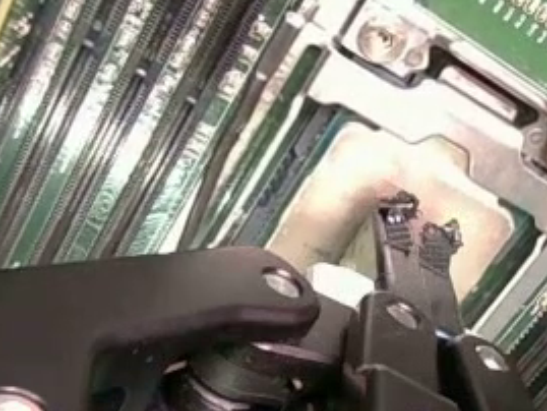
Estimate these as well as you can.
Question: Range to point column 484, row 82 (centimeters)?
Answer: About 15 centimeters.

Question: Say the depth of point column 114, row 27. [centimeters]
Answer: Maybe 15 centimeters.

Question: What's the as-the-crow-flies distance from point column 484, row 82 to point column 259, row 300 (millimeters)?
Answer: 71 millimeters or so.

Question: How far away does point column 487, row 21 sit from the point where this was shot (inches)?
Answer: It's about 6 inches away.

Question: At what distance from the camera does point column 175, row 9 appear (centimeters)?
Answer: Close to 15 centimeters.

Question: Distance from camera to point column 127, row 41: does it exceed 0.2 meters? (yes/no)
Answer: no

